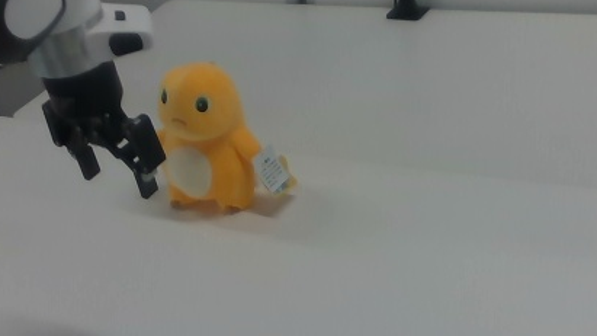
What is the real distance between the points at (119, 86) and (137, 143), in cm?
6.6
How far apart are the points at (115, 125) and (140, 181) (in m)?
0.071
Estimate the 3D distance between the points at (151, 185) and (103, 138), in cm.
7.5
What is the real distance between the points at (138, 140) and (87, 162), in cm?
13.1
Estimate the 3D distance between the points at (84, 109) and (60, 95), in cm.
2.8
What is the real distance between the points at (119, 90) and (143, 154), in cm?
7.2
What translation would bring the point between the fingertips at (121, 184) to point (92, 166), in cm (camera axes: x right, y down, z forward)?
-3.7, -2.1, 1.7
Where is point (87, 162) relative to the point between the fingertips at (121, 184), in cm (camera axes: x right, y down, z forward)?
-4.0, -2.5, 1.0
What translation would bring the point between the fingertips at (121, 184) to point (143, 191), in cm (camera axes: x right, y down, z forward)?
3.1, 0.9, -4.0
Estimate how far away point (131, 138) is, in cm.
91.7
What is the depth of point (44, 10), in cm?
78.1
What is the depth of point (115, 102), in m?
0.921
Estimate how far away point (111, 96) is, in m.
0.914
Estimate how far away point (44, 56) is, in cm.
85.9
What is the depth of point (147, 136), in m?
0.928
